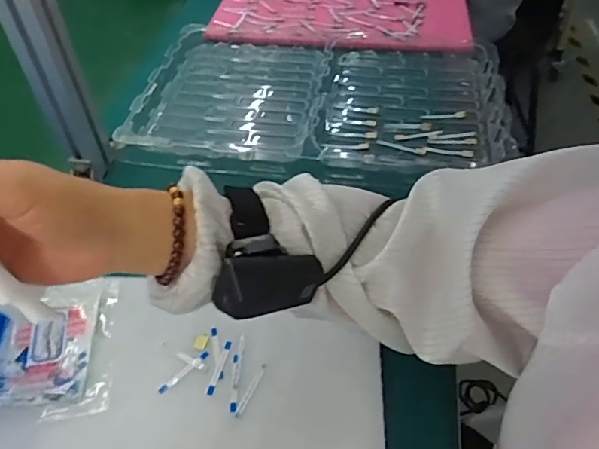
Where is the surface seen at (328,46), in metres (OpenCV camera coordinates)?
(0.043, -0.264, 0.783)

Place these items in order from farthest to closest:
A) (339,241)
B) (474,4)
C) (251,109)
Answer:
1. (474,4)
2. (251,109)
3. (339,241)

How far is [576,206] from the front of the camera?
0.315 m

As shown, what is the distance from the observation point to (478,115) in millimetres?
668

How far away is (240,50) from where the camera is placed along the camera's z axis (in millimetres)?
807

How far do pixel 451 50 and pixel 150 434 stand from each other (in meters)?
0.643

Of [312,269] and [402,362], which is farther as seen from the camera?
[402,362]

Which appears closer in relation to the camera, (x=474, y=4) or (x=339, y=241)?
(x=339, y=241)

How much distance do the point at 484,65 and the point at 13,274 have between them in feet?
2.085

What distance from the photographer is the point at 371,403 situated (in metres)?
0.420

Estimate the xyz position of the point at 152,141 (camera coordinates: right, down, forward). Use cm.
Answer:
(-17.4, -9.9, 62.5)

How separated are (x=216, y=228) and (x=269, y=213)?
5.1 centimetres

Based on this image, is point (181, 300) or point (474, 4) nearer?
point (181, 300)

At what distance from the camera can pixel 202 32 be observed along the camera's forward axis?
0.816m

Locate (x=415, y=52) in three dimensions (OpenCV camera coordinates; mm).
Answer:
(168, -250, 767)

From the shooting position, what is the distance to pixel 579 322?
0.288 m

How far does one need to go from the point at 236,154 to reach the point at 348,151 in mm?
135

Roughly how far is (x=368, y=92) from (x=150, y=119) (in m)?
0.294

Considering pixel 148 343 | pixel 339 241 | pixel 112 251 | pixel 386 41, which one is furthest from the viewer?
pixel 386 41

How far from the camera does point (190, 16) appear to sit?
38.00 inches

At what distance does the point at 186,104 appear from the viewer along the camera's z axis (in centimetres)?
72.5

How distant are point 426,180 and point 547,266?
0.375 feet

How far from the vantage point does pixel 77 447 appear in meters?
0.393
